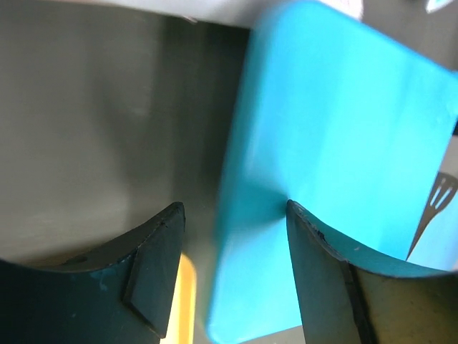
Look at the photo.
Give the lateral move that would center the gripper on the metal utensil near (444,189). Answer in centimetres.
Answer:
Right 32.0 centimetres
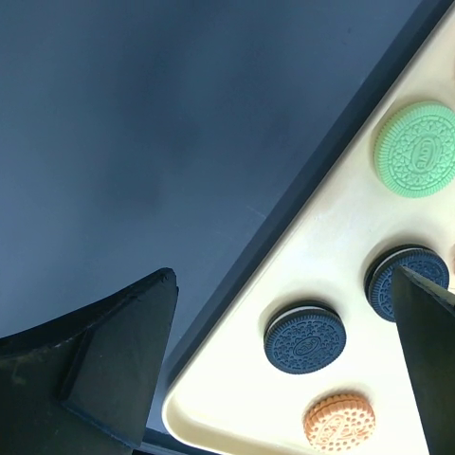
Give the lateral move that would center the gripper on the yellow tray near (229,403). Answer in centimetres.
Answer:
Left 3.2 centimetres
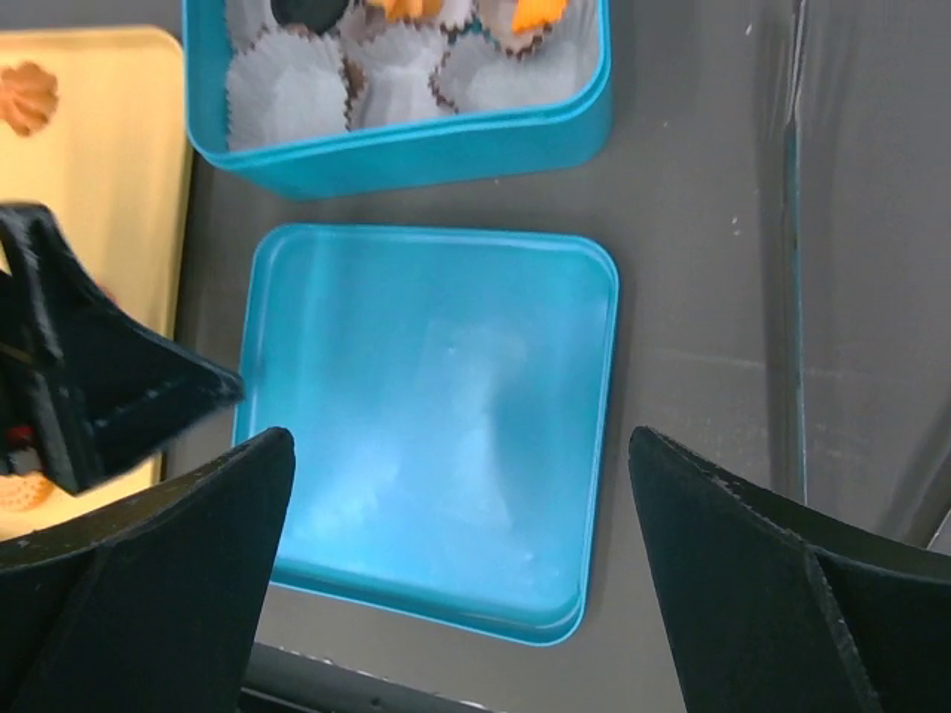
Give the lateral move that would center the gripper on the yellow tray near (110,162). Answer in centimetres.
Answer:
Left 20.8 centimetres
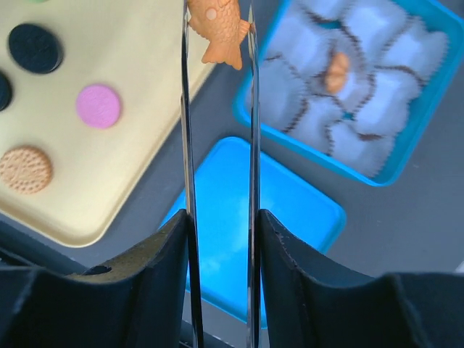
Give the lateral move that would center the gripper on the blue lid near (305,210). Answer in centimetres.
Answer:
Right 9.4 centimetres
